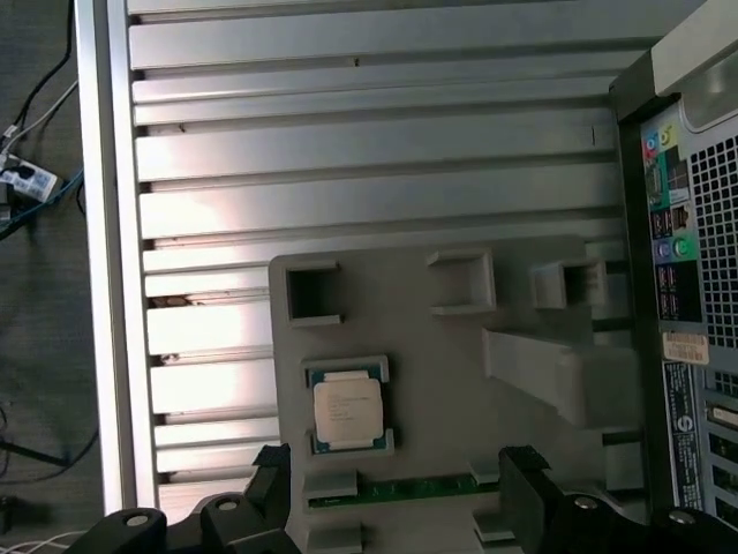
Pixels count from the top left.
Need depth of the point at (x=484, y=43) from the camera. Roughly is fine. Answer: 0.32 metres
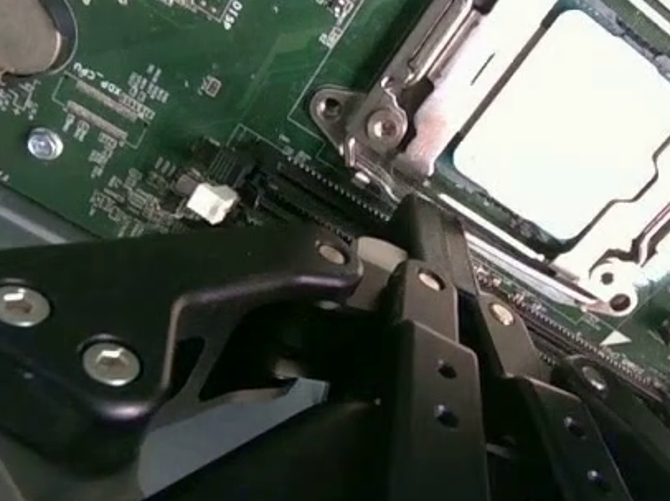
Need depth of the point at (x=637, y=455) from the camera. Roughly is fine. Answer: 0.10 metres
